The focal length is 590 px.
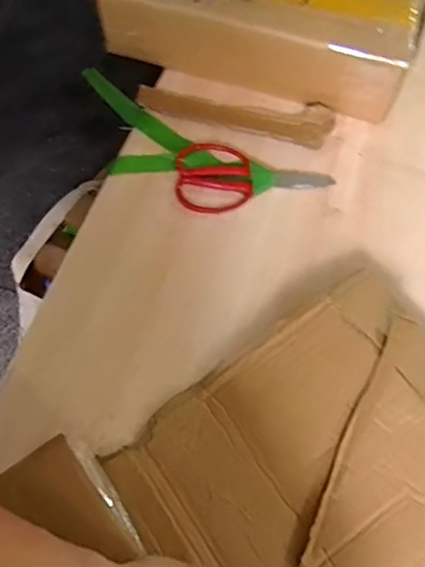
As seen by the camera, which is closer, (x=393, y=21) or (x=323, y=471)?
(x=323, y=471)

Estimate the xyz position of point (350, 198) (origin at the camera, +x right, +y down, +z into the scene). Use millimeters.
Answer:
(163, -101, 698)

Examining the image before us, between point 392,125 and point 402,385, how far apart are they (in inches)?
14.01

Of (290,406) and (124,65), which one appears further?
(124,65)

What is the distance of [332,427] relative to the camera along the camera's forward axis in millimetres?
570

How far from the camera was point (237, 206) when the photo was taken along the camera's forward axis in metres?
0.685

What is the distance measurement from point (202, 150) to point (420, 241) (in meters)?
0.275

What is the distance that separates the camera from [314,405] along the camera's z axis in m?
0.578

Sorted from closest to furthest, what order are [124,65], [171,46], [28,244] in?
[171,46]
[28,244]
[124,65]

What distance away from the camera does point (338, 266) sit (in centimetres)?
66.2

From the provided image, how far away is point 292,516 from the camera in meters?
0.548

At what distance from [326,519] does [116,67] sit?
4.717 ft

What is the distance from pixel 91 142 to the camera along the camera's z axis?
5.471 feet

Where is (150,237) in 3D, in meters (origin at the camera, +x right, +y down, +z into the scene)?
(-0.070, -0.053, 0.657)

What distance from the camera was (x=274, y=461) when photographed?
56.7 cm

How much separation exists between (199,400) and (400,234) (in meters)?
0.302

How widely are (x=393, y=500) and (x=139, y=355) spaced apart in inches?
10.46

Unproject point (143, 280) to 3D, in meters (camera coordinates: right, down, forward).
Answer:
(-0.074, -0.003, 0.629)

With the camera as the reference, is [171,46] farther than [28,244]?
No

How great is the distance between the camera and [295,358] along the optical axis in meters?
0.590

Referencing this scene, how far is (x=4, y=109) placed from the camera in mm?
1737

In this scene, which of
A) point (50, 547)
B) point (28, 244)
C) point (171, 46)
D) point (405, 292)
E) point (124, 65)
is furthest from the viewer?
point (124, 65)

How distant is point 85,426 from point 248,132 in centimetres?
40.6
